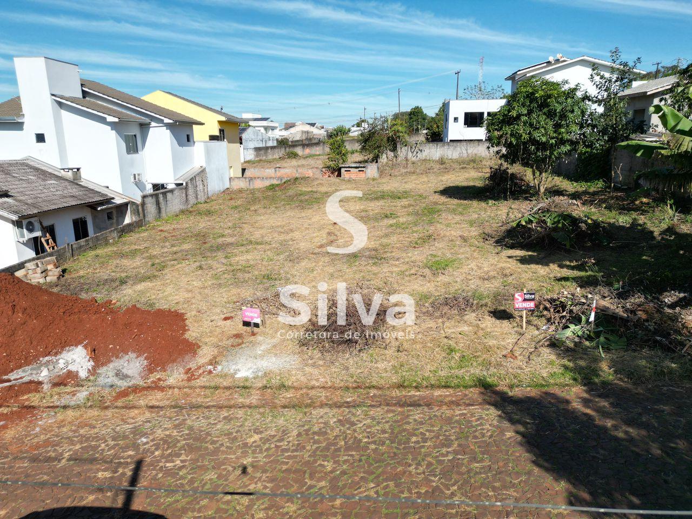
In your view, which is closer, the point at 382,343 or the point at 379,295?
the point at 382,343

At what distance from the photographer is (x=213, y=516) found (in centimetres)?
458

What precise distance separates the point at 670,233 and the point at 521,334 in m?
7.55

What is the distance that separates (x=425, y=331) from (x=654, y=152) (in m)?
5.14

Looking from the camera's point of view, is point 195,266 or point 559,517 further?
point 195,266

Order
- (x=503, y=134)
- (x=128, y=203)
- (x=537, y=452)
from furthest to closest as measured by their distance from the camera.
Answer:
(x=128, y=203), (x=503, y=134), (x=537, y=452)

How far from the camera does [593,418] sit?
5.73 meters

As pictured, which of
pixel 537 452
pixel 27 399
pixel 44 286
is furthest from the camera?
pixel 44 286

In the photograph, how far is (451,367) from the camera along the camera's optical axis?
285 inches

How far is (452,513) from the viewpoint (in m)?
4.44

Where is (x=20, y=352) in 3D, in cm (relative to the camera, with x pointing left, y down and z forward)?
(603, 172, 818)

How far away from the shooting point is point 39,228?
14906 mm

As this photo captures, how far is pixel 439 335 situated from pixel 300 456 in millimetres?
3820

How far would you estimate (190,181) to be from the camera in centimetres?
2244

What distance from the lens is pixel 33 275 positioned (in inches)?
467

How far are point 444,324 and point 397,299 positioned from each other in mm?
1443

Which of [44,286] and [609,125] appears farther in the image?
[609,125]

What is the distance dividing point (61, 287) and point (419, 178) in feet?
63.5

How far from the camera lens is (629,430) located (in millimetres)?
5438

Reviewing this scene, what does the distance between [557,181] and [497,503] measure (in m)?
20.8

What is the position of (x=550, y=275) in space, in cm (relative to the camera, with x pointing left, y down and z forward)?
(-489, 39, 1056)

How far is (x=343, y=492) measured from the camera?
15.6 feet

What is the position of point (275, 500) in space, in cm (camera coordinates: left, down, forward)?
(75, 260, 476)
